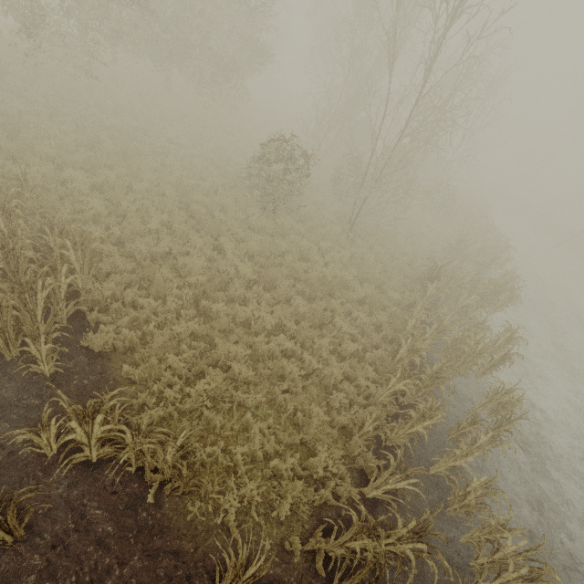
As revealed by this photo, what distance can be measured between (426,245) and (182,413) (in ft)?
51.5

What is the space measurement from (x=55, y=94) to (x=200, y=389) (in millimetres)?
16573

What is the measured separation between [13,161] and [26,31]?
6383mm

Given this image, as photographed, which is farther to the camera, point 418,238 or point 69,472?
point 418,238

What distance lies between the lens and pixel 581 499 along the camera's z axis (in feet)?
25.9

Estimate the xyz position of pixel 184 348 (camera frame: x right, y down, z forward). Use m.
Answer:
(-2.36, 1.23, 6.43)

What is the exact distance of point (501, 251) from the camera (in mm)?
19453

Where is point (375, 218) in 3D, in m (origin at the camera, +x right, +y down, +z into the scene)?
(5.00, -4.40, 17.50)

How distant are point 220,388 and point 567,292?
2900cm

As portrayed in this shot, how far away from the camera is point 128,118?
13789 mm

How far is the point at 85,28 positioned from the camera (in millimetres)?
13109

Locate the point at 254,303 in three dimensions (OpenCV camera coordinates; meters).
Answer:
(-1.04, 0.31, 8.00)

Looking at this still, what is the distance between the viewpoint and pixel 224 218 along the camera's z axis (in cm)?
1076

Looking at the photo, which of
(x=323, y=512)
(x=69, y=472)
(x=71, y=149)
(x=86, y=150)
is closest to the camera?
(x=69, y=472)

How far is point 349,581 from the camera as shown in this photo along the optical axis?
4031 mm

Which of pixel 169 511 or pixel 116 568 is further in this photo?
pixel 169 511

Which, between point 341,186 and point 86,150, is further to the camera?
point 341,186

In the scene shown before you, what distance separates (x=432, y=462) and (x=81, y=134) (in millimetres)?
16224

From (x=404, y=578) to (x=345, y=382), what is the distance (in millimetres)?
3496

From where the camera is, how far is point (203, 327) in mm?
6863

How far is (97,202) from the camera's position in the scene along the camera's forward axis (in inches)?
329

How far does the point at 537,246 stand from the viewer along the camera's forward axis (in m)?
32.5

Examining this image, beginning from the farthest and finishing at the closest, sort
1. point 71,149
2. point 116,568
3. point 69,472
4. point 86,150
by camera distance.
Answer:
point 86,150, point 71,149, point 69,472, point 116,568
